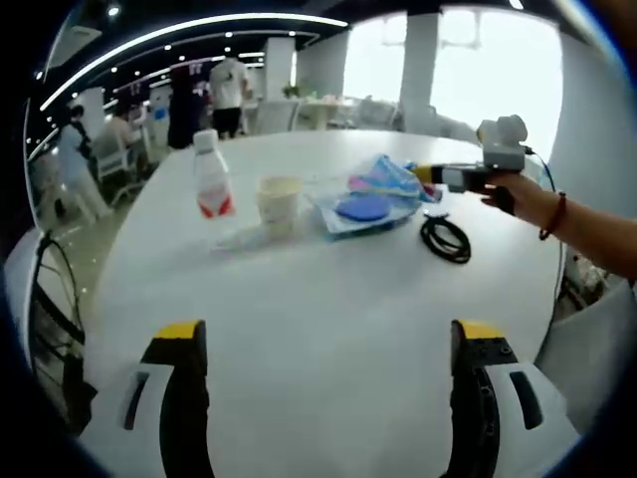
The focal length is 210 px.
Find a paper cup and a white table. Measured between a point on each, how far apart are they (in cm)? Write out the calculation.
Paper cup: at (279, 202), depth ≈ 28.1 cm
White table: at (328, 289), depth ≈ 26.0 cm
Gap in the image plane ≈ 13.1 cm
Depth gap = 28.1 - 26.0 = 2.1 cm
Total distance = sqrt(gap in the image plane^2 + depth gap^2) = sqrt(13.1^2 + 2.1^2) = 13.3 cm
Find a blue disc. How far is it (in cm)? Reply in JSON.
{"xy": [363, 207], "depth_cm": 39.6}
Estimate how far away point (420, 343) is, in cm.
20.1
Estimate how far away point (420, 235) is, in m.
0.35
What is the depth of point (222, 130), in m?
2.08
